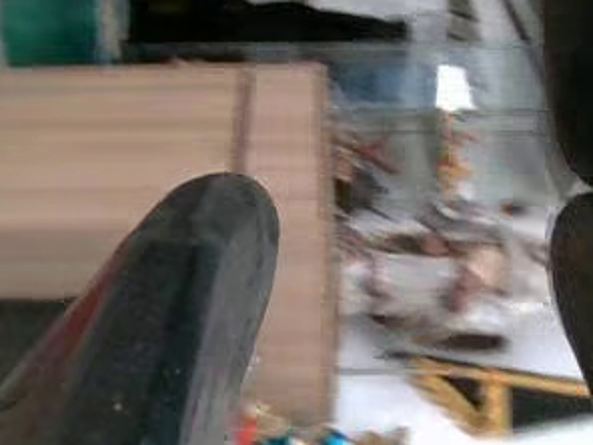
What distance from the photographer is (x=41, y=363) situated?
0.214 ft

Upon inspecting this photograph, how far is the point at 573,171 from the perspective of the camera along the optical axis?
0.11m

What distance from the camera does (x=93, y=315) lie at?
6.7 cm

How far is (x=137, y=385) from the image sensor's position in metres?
0.06
